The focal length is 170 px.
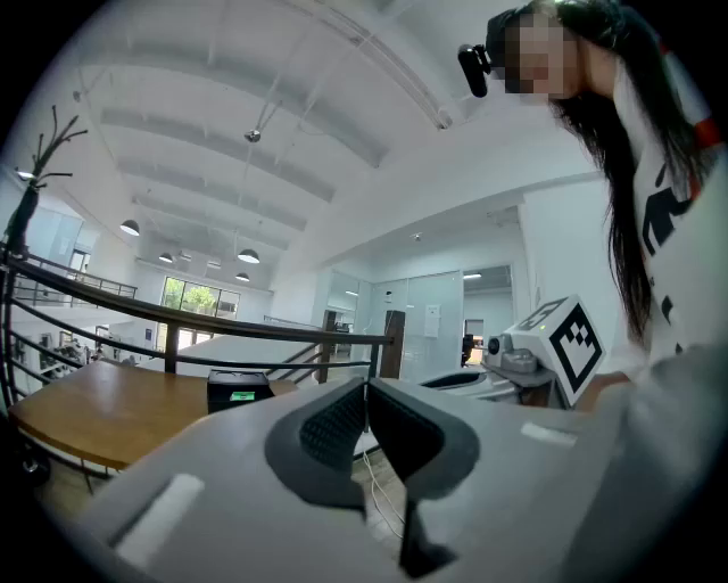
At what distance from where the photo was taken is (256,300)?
224.67 inches

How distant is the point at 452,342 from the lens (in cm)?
294.8

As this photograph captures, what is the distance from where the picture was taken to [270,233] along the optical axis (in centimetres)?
467.2

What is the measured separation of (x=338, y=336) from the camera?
4.060ft

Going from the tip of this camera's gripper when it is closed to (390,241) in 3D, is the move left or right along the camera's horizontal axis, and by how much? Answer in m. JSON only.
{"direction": "right", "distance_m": 0.314}

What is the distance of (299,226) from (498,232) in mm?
4636

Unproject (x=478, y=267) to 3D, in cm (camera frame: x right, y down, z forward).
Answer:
(208.4, -46.7, 283.9)

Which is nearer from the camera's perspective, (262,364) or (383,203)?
(262,364)

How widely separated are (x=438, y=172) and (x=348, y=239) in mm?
1523

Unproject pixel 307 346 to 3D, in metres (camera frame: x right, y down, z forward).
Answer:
(-0.909, 0.854, 2.538)

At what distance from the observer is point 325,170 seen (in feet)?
9.127

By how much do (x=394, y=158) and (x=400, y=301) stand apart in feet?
9.415

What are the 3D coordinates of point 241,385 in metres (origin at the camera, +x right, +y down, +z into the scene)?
(-0.483, 0.363, 0.534)

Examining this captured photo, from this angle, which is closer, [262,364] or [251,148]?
[262,364]

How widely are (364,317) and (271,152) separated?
4229 mm

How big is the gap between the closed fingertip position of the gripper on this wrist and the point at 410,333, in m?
3.744

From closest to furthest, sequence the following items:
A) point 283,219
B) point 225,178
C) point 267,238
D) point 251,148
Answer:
point 251,148
point 225,178
point 283,219
point 267,238

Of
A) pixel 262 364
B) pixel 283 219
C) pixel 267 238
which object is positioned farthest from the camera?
pixel 267 238

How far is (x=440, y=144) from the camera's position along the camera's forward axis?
156.2 cm

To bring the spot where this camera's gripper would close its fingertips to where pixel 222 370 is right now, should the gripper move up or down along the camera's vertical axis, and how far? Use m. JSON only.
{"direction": "down", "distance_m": 0.293}

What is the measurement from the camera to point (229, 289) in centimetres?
518.1

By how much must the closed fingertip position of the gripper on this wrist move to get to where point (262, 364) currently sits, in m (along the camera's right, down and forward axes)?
(-0.617, 0.375, 0.766)

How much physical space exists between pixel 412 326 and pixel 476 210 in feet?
9.022

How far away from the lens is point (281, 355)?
2.249 metres

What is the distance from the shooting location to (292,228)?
436.1cm

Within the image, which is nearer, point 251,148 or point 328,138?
point 251,148

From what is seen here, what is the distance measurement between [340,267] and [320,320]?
4.725 ft
